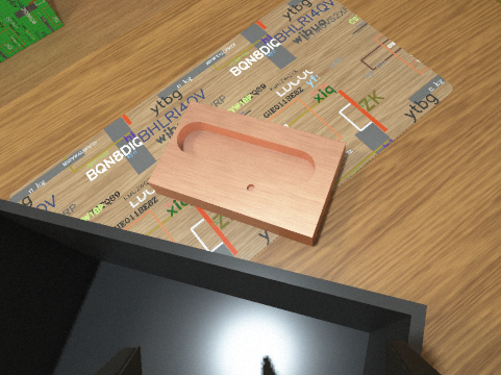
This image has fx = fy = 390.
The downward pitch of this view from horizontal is 65°.
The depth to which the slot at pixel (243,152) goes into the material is 1.8 cm.
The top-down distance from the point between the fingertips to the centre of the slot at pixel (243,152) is 21.2 cm.
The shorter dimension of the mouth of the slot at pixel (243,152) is 4.2 cm.
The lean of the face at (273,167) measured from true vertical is 90°.
